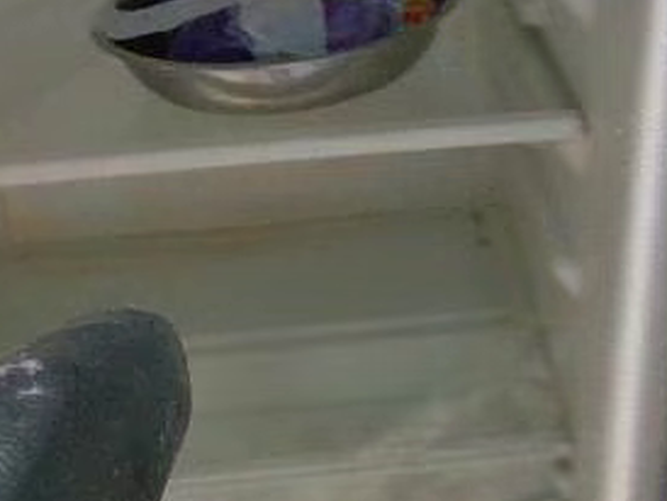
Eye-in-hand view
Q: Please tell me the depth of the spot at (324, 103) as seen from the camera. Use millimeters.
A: 410mm
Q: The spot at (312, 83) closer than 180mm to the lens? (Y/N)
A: N
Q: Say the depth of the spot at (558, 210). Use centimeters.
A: 42.7cm
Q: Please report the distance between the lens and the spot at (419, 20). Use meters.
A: 0.418m
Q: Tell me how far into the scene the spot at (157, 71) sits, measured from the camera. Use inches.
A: 16.1in
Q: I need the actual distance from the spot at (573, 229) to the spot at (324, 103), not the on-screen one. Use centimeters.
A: 11.5cm
